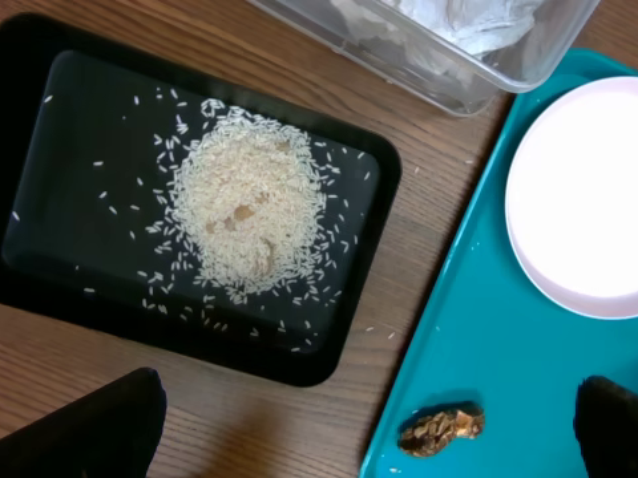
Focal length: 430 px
Prompt: Suppose a half-photo thumbnail must include the part of the teal tray at (505, 352). Which half, right or left, should it show?
Response: right

Prompt: Which side should I shove the teal tray at (505, 352) from, right or left, so it slides out of the frame across the closer side edge?
Response: left

